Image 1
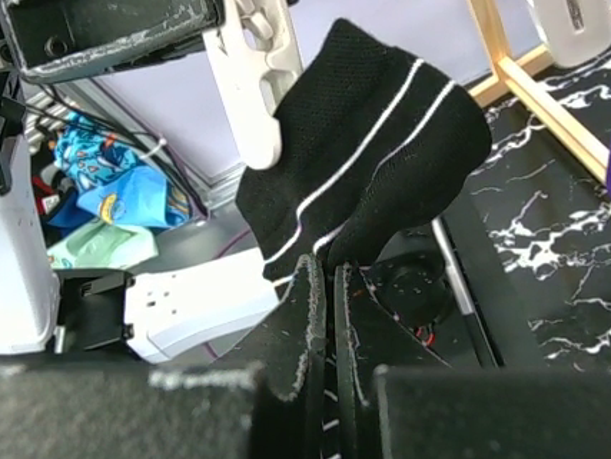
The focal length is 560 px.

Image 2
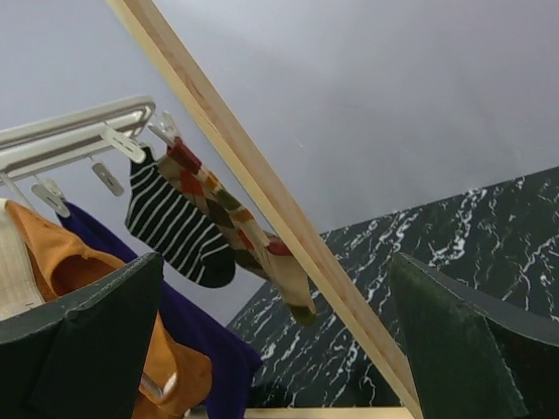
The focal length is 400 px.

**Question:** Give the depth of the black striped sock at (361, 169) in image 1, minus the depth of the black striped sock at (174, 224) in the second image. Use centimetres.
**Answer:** -31.5

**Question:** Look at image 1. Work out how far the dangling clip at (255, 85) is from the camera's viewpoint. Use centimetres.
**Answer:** 13.9

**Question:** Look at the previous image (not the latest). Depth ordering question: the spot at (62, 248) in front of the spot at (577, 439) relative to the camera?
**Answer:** nope

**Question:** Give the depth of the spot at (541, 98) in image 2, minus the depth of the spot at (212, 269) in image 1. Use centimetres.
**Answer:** 14.3

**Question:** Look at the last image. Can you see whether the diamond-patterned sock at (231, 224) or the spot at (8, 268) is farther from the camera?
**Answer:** diamond-patterned sock at (231, 224)

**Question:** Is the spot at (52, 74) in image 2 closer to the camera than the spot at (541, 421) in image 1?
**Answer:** nope

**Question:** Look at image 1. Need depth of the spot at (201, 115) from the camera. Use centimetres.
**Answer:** 71.3

